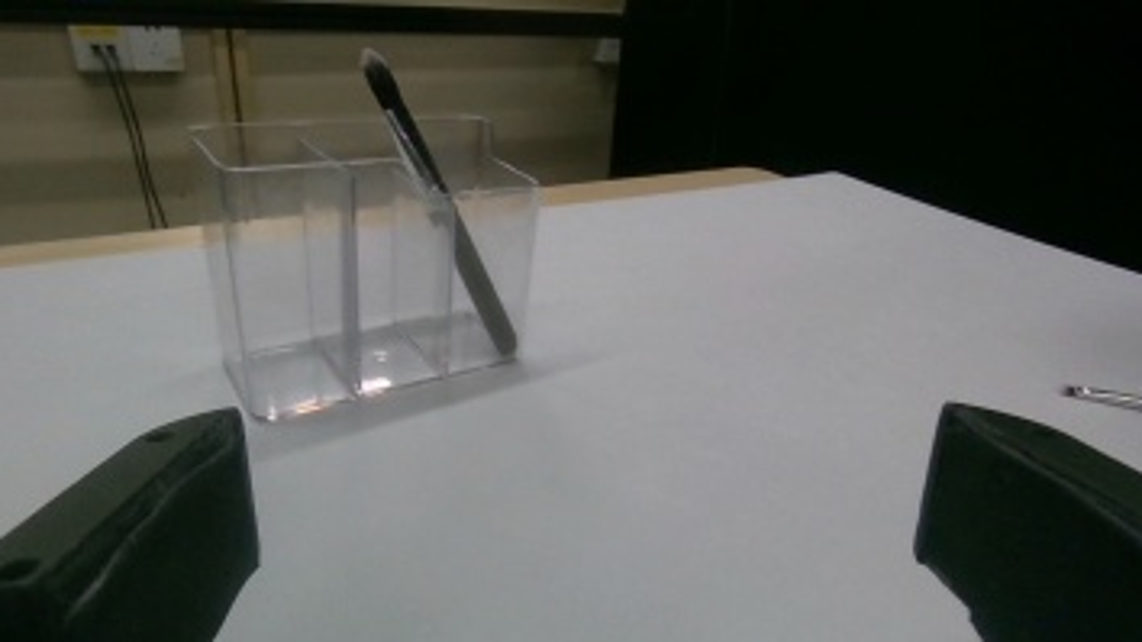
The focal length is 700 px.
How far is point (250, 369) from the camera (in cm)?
26.3
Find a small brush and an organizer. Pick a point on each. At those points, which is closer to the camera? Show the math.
Small brush: pixel (1133, 398), depth ≈ 35.1 cm
Organizer: pixel (317, 275), depth ≈ 25.7 cm
Comparison: 25.7 < 35.1
Closer: organizer
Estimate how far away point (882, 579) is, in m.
0.24
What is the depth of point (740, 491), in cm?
26.8
